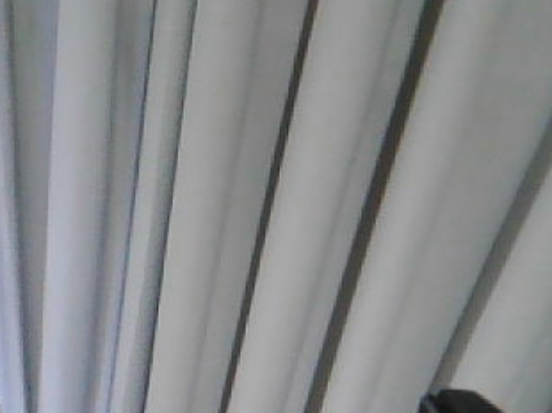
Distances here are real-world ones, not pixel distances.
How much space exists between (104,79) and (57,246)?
0.672 ft

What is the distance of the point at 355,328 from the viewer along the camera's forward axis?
3.341 feet

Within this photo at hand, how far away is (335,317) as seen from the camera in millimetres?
1044

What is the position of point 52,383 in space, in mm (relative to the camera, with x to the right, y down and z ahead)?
(-272, 217, 1057)

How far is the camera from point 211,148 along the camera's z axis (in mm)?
891

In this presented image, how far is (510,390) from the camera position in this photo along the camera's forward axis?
103.3cm

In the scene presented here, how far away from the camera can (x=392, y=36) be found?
33.27 inches

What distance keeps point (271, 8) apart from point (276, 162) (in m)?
0.173

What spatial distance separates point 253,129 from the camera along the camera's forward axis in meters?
0.906

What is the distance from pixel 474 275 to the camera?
0.999 meters

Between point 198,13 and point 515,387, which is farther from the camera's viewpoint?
point 515,387

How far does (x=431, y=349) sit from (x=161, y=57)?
0.478m

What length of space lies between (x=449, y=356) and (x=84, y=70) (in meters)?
0.548

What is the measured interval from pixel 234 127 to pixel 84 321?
30.9 cm

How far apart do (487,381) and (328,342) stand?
18.6 cm

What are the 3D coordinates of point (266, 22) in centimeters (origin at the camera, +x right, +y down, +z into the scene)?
(-1.0, -17.4, 84.3)

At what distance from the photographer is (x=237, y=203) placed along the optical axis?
0.959 metres

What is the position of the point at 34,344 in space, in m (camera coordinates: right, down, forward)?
(-0.286, 0.164, 1.029)

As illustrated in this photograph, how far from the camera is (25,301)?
99.3cm
